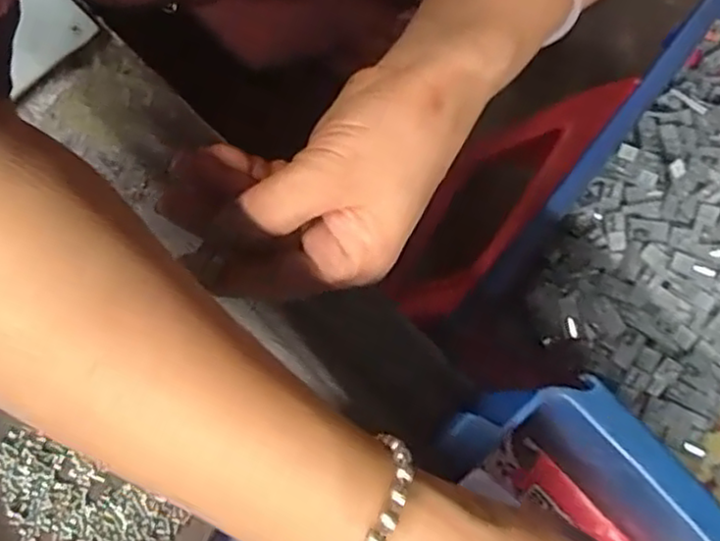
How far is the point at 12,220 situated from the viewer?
0.16 m

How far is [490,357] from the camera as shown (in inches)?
20.13

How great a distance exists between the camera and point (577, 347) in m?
0.52

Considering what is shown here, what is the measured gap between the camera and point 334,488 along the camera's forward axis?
0.19m

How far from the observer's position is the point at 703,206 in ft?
1.73

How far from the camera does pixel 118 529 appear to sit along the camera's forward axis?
29.7cm

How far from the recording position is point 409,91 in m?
0.26

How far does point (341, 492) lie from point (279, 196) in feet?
0.37

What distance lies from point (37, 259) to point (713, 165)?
50.2cm

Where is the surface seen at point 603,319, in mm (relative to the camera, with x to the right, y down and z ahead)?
(166, 31, 520)

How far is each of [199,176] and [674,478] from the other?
0.673 feet

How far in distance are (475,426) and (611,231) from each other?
30.8 cm

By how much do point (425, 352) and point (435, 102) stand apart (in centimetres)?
13.1

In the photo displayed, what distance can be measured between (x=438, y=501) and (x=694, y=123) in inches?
17.55

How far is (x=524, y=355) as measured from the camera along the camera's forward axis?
0.52 metres

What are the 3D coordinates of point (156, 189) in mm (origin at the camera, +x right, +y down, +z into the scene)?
(-102, -40, 319)

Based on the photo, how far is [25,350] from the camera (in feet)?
0.55

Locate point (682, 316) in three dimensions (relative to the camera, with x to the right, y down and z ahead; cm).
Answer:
(21.7, 2.8, 52.0)
